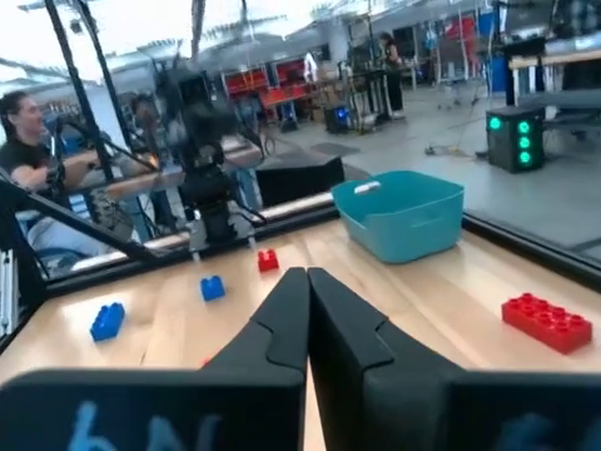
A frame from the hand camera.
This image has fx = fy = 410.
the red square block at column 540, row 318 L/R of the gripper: Right
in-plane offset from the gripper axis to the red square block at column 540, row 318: Right 23.5cm / down 14.8cm
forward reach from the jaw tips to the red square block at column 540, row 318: 21.1cm
